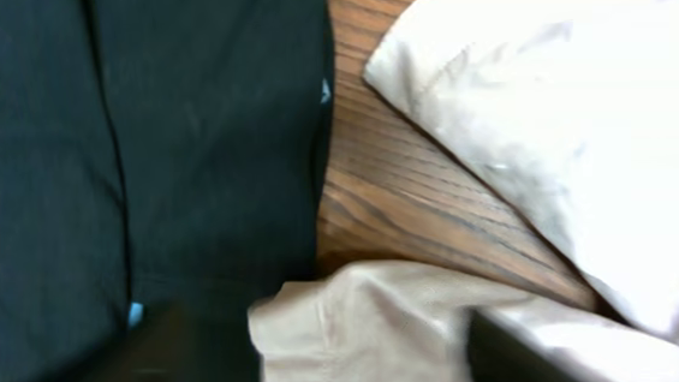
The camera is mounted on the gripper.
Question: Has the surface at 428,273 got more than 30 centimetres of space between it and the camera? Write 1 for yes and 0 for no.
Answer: 0

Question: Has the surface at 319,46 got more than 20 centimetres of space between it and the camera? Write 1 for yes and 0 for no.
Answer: 0

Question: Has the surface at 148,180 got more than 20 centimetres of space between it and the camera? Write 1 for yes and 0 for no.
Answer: 0

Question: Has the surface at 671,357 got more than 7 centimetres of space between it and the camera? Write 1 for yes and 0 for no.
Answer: 1

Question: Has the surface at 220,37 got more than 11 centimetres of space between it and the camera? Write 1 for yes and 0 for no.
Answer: 1

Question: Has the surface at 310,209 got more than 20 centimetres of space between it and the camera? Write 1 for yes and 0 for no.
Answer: 0

